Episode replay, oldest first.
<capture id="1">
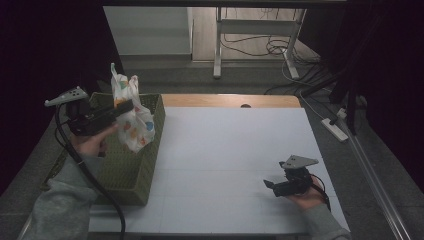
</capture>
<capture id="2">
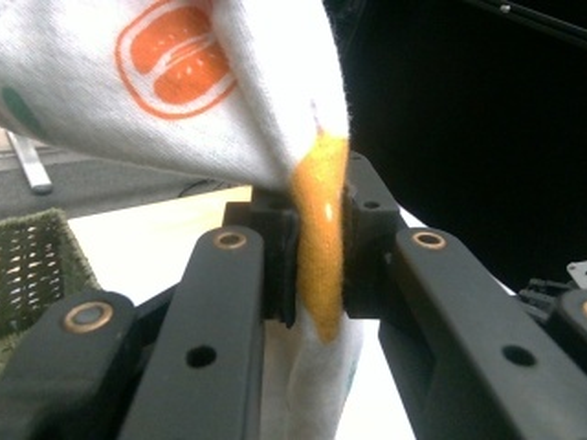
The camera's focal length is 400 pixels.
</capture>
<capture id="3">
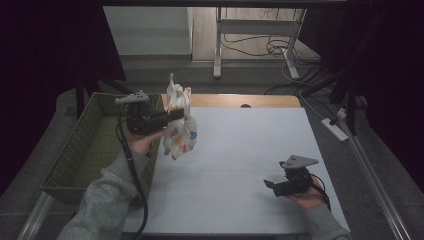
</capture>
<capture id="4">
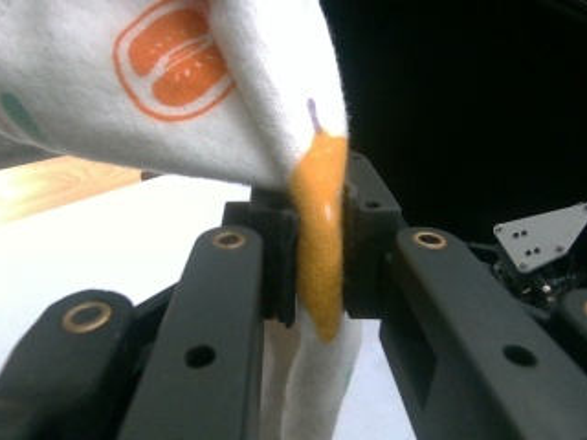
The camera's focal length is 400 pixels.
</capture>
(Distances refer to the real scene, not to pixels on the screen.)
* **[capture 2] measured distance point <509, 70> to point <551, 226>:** 47.4 cm
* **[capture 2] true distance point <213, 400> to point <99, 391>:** 1.6 cm
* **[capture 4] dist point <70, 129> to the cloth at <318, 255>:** 6.8 cm
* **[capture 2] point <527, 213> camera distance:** 121.0 cm
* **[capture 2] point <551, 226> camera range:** 116.9 cm
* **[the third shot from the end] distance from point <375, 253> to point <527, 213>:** 131.1 cm
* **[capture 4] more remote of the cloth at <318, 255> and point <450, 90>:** point <450, 90>
